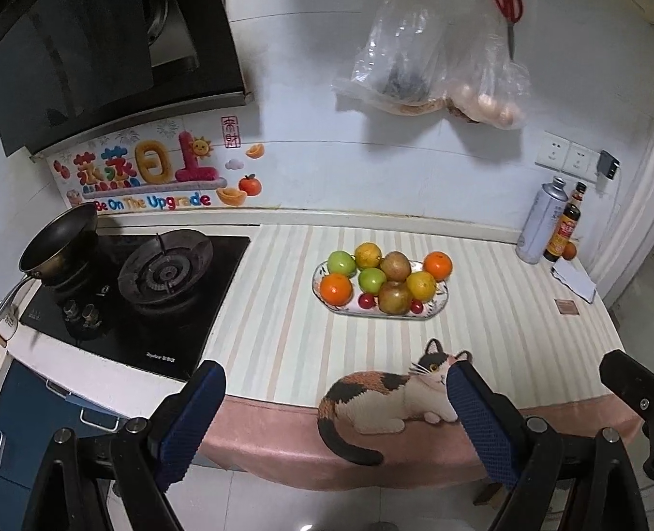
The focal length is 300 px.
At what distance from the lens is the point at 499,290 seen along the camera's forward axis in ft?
1.997

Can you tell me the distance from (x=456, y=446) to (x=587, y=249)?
2.635 feet

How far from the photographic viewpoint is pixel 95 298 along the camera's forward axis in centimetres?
59.0

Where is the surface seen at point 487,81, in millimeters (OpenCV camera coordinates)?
(280, -332, 395)

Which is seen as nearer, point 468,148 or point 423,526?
point 468,148

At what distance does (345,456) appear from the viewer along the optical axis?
1.222ft

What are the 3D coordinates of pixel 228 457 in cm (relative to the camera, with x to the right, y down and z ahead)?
(-17.1, 32.5, 40.9)

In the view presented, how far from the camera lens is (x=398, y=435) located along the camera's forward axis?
39.4 centimetres

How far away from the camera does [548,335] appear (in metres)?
0.507

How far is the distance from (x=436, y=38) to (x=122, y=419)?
0.883 metres

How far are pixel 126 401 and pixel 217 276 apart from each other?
34.2cm

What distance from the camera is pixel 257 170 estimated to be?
0.692 metres

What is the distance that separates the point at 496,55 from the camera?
36.5cm

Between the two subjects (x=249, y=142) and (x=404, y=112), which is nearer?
(x=404, y=112)

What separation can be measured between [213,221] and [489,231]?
30.21 inches

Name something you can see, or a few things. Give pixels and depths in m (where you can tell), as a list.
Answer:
- pan (58, 246)
- oval patterned plate (439, 305): 0.550 m
- cat-shaped mat (388, 397): 0.444 m
- gas stove (158, 273): 0.627 m

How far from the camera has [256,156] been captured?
0.664 m
